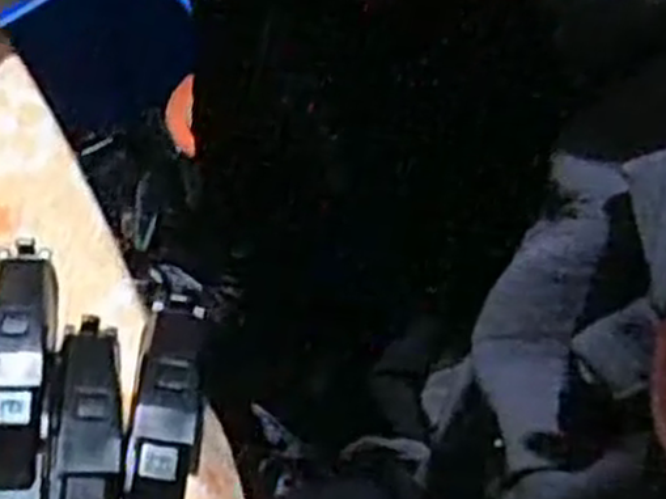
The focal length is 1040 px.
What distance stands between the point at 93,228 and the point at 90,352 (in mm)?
44

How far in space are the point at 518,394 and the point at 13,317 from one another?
0.16m

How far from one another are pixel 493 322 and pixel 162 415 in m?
0.12

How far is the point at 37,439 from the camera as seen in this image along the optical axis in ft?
0.96

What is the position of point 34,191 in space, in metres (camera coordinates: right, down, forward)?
(-0.095, -0.018, 0.327)

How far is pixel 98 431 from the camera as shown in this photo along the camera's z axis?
290 mm

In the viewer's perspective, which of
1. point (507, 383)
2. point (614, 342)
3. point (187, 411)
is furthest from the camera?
point (507, 383)

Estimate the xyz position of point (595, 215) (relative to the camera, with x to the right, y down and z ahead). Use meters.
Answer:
(0.077, -0.010, 0.311)

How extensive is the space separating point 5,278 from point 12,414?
0.04m

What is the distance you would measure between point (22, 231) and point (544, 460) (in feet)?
0.57

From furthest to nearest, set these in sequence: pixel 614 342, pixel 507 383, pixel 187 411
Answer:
1. pixel 507 383
2. pixel 187 411
3. pixel 614 342

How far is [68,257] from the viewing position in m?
0.32

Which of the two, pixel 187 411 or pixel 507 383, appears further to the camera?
pixel 507 383

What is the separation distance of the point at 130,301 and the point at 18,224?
0.04m

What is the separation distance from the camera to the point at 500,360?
0.34 metres

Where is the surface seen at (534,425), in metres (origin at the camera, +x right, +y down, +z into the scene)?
(0.062, 0.054, 0.328)

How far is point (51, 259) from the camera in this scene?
1.049 ft

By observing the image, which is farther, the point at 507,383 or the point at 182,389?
the point at 507,383

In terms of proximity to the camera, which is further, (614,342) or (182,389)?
(182,389)

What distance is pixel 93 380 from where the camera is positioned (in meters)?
0.30

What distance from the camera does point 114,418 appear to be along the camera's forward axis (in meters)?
0.29

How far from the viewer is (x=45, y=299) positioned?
0.31 m

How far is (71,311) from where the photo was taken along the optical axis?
1.033 ft
